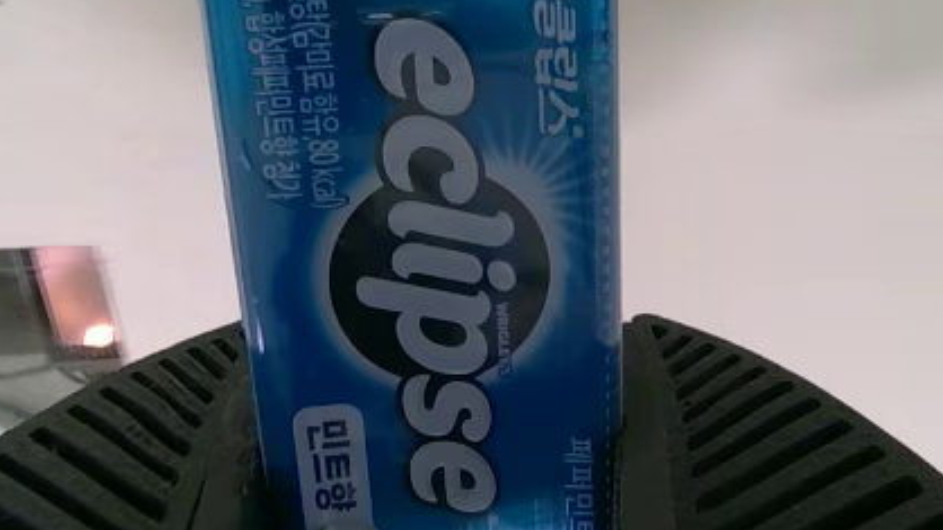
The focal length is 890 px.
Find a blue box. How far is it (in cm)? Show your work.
Location: (411, 43)
Opposite edges: (241, 271), (617, 266)
Span in the image = √((617 − 241)² + (271 − 266)²) = 376 px
Real span ≈ 3.6 cm
Depth = focal length × real span ÷ span in the image = 890 × 3.6 ÷ 376 = 8.5 cm
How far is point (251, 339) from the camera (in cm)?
8.4
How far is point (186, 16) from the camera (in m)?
0.18
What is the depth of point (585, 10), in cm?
8.0
